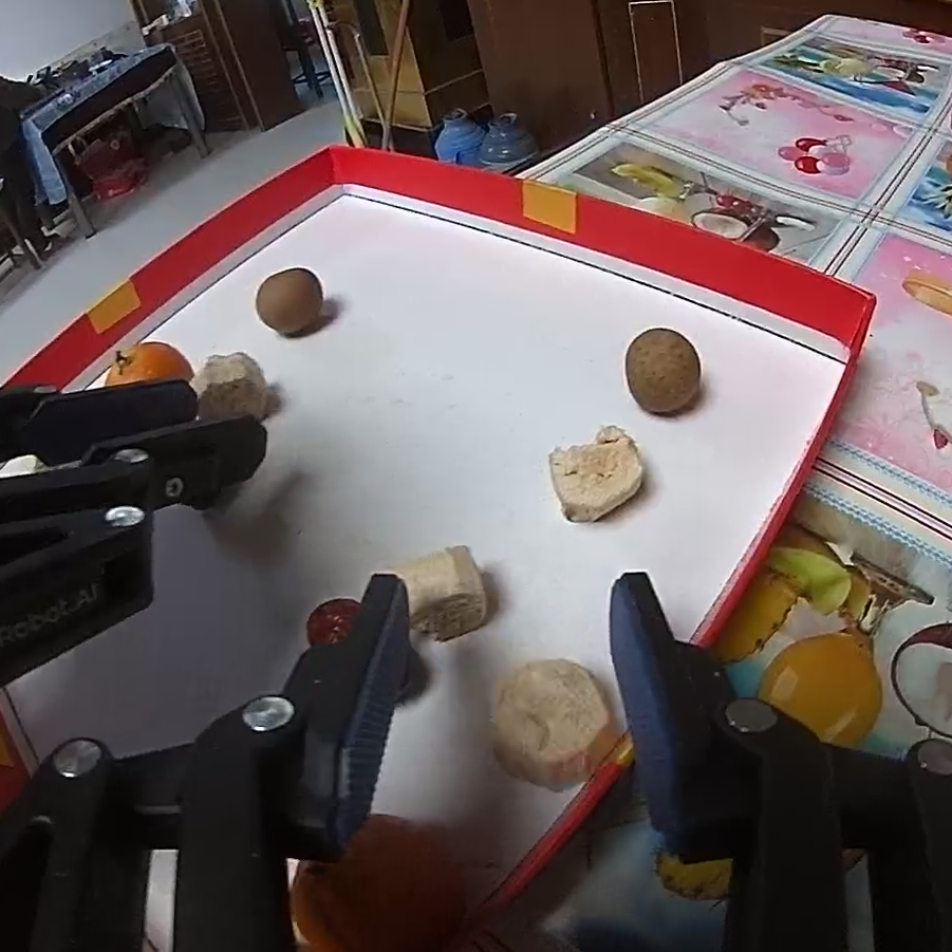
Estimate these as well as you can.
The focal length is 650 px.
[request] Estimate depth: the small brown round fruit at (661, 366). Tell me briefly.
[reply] Looks like 17.4 cm.
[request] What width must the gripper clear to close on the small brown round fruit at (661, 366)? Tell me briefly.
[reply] It's about 2.1 cm across.
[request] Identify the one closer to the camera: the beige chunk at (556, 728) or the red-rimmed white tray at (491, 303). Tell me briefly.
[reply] The beige chunk, I think.
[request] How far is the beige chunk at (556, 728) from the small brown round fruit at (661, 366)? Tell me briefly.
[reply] 10.0 cm
